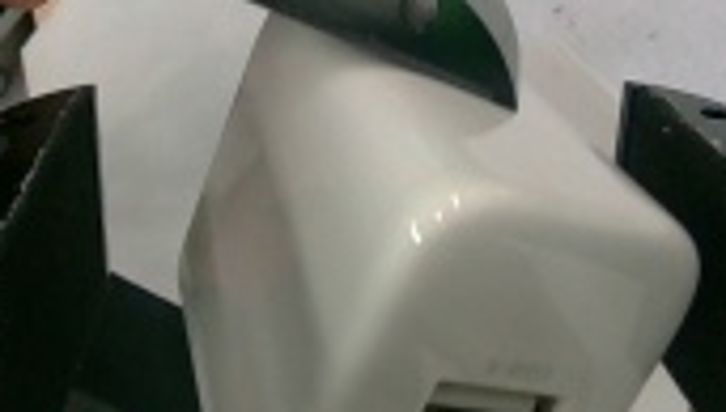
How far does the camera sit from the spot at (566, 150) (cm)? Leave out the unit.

6.7

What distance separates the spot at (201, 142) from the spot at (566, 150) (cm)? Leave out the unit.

30.0

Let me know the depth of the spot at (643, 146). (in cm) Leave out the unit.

11.3

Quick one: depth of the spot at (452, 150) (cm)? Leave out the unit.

6.1

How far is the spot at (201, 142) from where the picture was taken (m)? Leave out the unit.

0.356

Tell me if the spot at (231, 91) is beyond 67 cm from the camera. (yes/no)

No.

